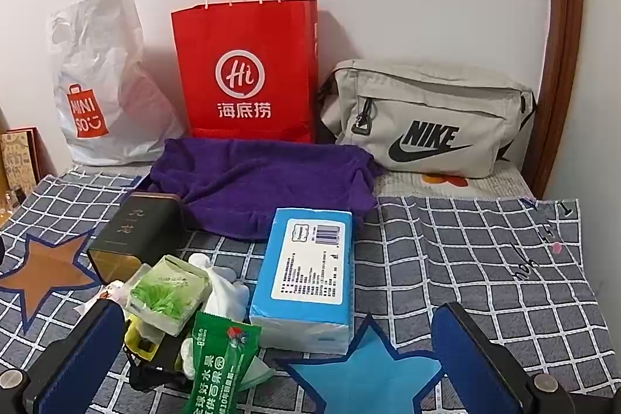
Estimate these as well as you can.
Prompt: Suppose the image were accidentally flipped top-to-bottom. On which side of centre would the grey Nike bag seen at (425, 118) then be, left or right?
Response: Right

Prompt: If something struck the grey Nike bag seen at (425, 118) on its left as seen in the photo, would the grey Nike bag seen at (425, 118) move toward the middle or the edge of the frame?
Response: The edge

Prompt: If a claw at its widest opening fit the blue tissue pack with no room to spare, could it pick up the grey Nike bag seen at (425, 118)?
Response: No

